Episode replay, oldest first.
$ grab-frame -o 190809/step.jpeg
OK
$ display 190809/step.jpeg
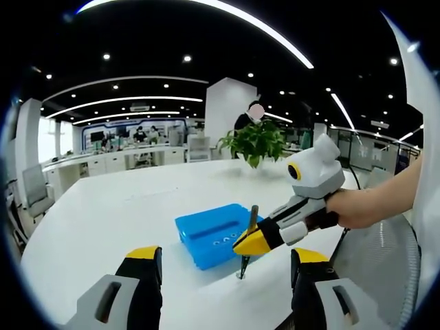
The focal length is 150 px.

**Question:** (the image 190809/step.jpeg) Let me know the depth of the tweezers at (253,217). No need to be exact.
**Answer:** 19 cm.

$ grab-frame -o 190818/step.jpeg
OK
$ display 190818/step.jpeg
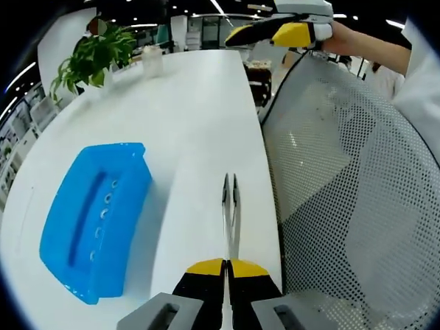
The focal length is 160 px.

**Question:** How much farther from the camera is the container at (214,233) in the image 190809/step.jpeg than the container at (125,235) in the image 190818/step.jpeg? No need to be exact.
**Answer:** 20 cm.

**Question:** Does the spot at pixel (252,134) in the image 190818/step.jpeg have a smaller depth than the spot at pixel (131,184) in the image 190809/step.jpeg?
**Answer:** Yes.

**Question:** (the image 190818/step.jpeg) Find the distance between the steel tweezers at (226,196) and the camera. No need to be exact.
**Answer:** 17 cm.

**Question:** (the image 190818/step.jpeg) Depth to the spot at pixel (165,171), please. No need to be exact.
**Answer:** 20 cm.

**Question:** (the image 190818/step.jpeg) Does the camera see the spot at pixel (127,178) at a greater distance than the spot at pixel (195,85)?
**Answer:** No.

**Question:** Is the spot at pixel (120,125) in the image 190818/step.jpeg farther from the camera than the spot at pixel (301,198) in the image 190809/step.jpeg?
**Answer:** Yes.

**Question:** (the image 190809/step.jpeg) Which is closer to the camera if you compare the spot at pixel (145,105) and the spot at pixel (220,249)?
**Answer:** The spot at pixel (220,249).

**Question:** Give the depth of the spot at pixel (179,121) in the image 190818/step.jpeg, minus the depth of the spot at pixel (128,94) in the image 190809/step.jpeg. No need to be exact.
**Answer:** -294 cm.

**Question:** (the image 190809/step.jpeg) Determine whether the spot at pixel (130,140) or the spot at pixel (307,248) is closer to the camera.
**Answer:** The spot at pixel (307,248).

